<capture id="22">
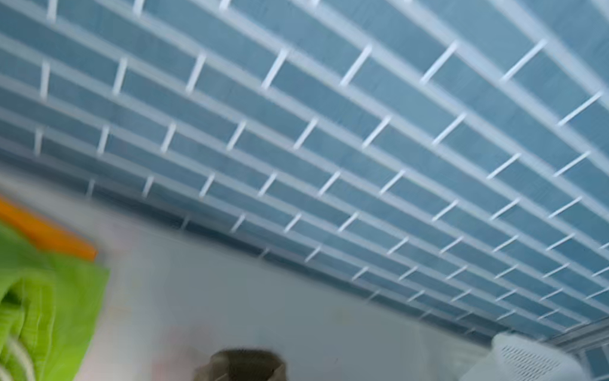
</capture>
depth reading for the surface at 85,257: 400mm
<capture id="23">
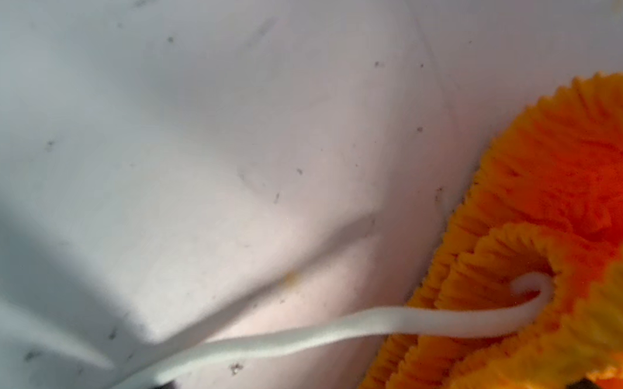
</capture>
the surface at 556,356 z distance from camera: 78mm
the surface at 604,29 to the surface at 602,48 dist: 5mm
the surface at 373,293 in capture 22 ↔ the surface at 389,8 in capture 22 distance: 428mm
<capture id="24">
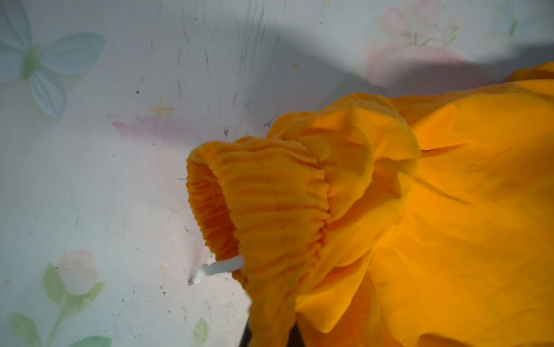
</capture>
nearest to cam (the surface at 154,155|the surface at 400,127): the surface at 400,127
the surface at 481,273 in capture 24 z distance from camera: 203mm
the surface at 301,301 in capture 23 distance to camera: 106mm
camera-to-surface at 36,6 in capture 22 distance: 336mm
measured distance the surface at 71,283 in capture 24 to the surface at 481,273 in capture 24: 422mm
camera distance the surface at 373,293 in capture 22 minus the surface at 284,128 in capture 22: 226mm
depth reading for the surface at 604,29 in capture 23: 100mm
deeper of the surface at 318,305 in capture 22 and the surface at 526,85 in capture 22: the surface at 318,305 in capture 22
